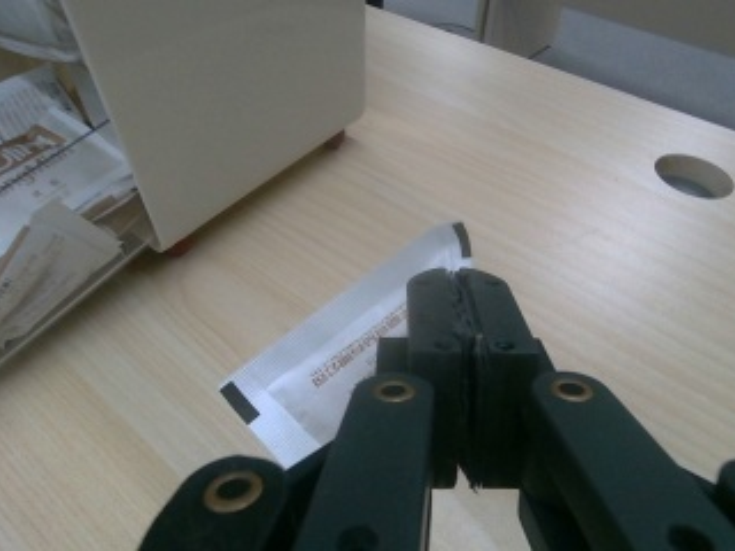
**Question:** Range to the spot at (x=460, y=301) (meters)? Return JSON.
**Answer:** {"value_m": 0.096}

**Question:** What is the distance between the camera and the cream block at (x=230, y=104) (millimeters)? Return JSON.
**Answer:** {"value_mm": 225}

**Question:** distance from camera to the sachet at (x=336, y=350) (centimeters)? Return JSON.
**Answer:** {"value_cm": 12.1}

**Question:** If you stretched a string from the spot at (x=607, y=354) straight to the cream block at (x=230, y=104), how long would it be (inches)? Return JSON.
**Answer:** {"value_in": 8.0}

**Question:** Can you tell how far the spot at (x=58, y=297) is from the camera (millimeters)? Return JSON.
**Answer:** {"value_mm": 205}

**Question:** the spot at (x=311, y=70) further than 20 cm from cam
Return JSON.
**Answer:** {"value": true}

